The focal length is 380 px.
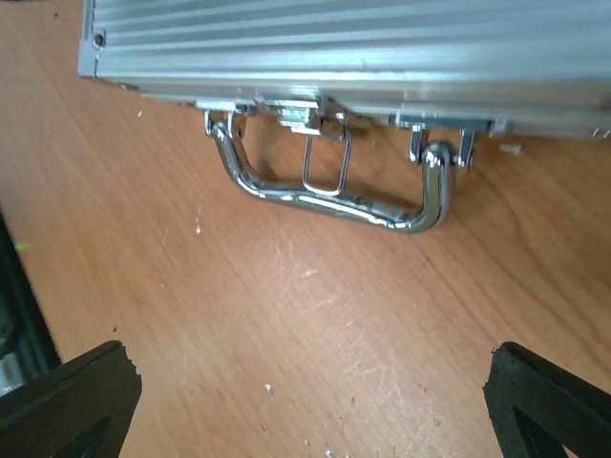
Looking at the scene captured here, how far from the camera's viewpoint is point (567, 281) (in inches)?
4.70

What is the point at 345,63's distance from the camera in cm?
9.7

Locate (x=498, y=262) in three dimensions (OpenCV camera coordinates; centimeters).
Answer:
(6.7, 1.2, 13.0)

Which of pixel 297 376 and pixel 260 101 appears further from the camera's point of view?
pixel 297 376

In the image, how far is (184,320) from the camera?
22.4cm

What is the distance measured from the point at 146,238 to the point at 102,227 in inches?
2.14

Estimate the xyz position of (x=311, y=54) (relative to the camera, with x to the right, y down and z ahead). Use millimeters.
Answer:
(2, -47, 102)

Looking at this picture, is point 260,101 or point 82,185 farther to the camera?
point 82,185

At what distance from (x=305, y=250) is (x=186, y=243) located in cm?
8.4

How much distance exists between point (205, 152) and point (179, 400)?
0.497ft

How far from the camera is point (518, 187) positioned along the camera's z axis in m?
0.126

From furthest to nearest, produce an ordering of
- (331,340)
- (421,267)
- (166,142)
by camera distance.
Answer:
(166,142), (331,340), (421,267)

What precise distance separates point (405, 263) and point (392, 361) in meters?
0.041

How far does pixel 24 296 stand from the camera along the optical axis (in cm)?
35.3

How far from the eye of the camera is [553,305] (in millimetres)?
122

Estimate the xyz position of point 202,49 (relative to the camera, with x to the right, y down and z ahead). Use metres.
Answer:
(-0.034, -0.059, 0.123)

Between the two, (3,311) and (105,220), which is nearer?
(105,220)

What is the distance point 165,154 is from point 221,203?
57 mm

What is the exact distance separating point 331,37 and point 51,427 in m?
0.105

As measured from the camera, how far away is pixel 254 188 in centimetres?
17.4

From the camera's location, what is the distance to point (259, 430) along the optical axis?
7.64 inches

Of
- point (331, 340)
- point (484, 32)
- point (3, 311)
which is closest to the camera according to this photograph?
point (484, 32)

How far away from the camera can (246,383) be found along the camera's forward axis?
19.8cm
